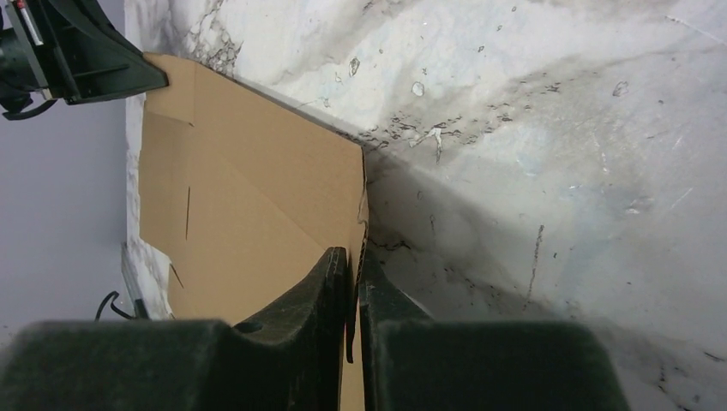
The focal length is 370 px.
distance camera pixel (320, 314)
83 millimeters

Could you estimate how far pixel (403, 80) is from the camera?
143 millimeters

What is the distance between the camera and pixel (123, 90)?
347 millimeters

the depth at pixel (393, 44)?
146 millimeters

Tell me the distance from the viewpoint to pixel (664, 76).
82 millimeters

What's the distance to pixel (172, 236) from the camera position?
419 millimeters

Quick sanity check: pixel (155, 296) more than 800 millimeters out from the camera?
No

